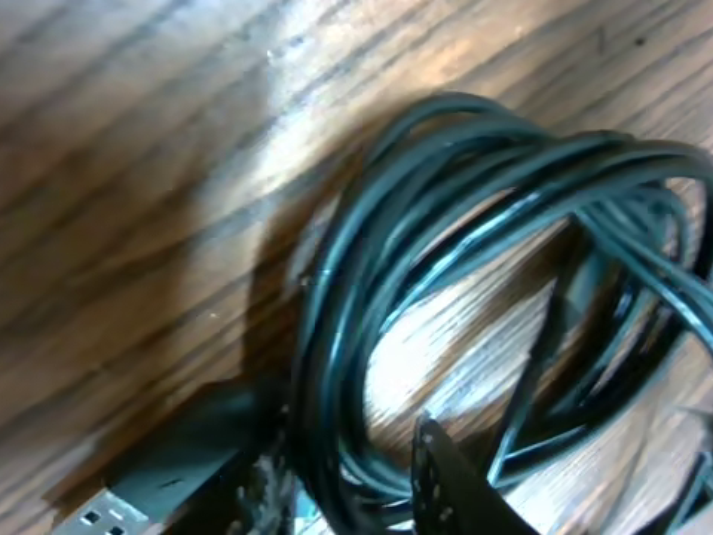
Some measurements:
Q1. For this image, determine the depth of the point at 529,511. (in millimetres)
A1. 163

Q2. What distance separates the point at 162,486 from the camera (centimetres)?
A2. 9.9

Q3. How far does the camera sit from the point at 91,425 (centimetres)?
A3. 8.9

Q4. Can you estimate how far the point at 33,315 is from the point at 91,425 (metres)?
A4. 0.024

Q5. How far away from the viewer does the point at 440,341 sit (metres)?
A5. 0.120

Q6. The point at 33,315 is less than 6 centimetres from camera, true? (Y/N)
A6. N

